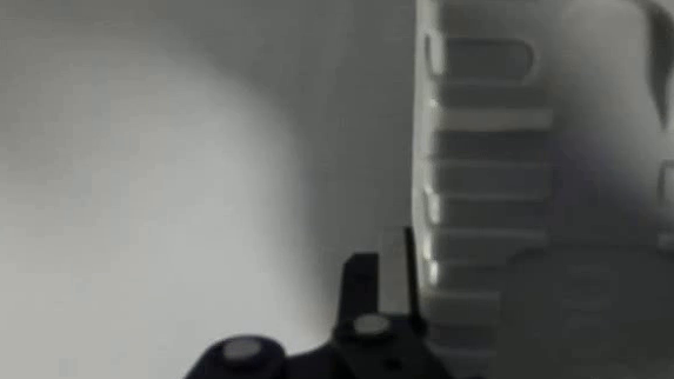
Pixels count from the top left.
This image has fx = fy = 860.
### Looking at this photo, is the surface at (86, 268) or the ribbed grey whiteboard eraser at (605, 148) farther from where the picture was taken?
It's the surface at (86, 268).

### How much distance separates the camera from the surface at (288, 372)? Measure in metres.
I'd say 0.119 metres.

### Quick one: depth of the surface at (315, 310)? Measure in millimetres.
Somewhere near 249 millimetres.

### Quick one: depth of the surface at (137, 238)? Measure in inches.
It's 9.7 inches away.

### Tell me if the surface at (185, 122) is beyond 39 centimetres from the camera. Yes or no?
no

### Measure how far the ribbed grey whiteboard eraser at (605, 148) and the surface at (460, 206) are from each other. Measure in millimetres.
Around 23 millimetres, point to point.

